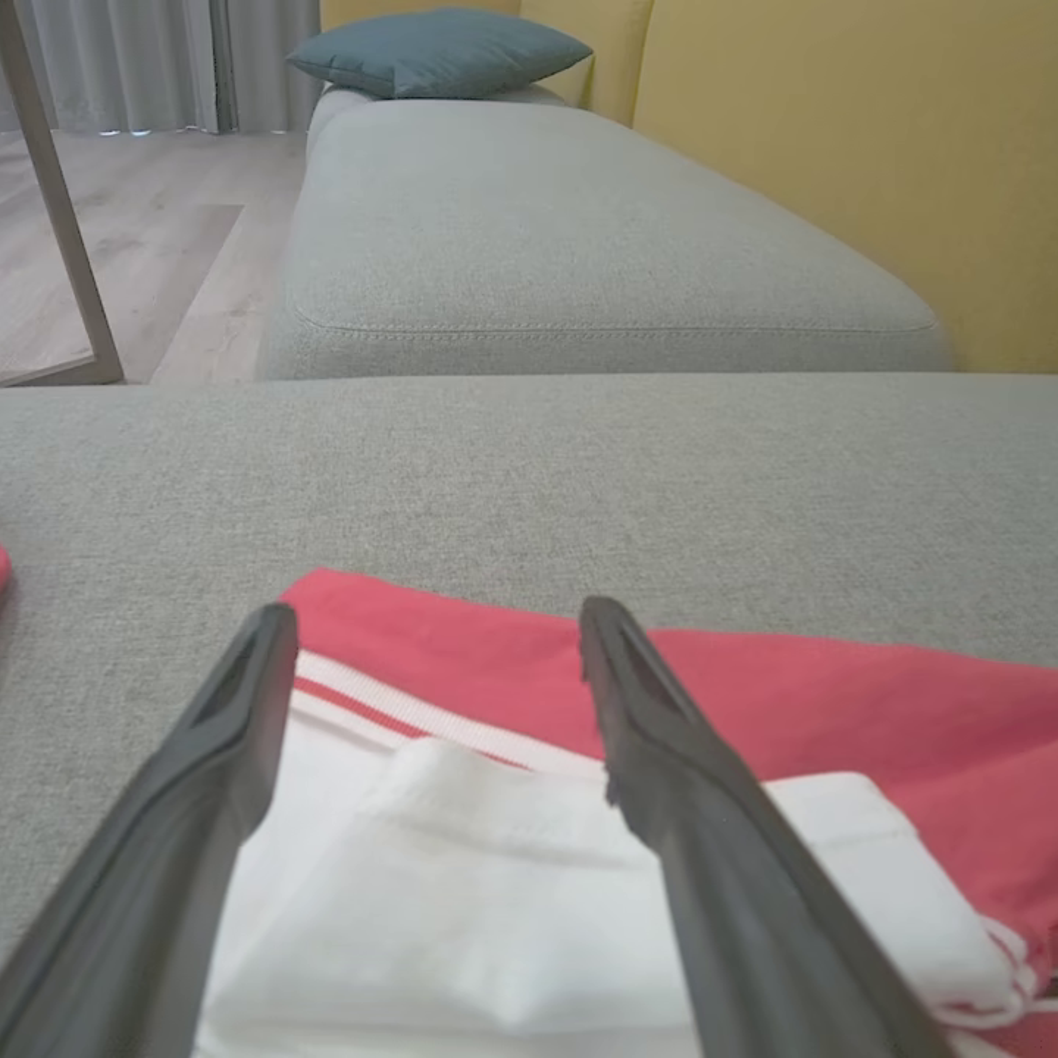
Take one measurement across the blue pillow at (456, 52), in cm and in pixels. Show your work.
Physical span ≈ 64.1 cm
Edge pixels: (293, 52), (589, 52)
Apparent span = 589 - 293 = 296 px
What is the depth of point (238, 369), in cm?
123.6
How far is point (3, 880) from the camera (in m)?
0.149
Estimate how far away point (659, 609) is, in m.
0.212
